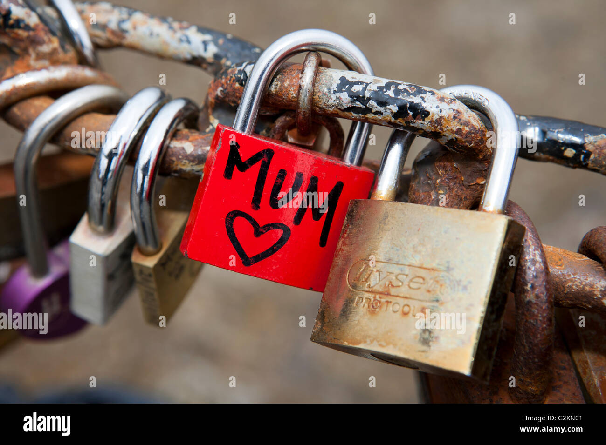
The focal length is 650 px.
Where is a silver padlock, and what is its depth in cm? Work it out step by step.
Location: (109, 215)
Edge pixels: (88, 319), (144, 88)
Apparent size = √((144 − 88)² + (319 − 88)²) = 238 px
Physical size ≈ 7.3 cm
Distance from the camera = focal length × physical size ÷ apparent size = 650 × 7.3 ÷ 238 = 19.9 cm
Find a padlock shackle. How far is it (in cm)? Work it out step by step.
Location: (31, 157)
Edge pixels: (31, 273), (82, 86)
Apparent size = √((82 − 31)² + (273 − 86)²) = 194 px
Physical size ≈ 5.6 cm
Distance from the camera = focal length × physical size ÷ apparent size = 650 × 5.6 ÷ 194 = 18.8 cm
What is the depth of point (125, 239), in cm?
20.0
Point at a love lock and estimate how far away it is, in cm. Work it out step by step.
Location: (425, 267)
Edge pixels: (382, 359), (505, 102)
Apparent size = √((505 − 382)² + (359 − 102)²) = 285 px
Physical size ≈ 6.4 cm
Distance from the camera = focal length × physical size ÷ apparent size = 650 × 6.4 ÷ 285 = 14.6 cm
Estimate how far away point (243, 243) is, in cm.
16.4
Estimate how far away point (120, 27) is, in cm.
18.9
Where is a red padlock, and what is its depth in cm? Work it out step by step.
Location: (277, 184)
Edge pixels: (251, 275), (322, 30)
Apparent size = √((322 − 251)² + (275 − 30)²) = 255 px
Physical size ≈ 6.4 cm
Distance from the camera = focal length × physical size ÷ apparent size = 650 × 6.4 ÷ 255 = 16.3 cm
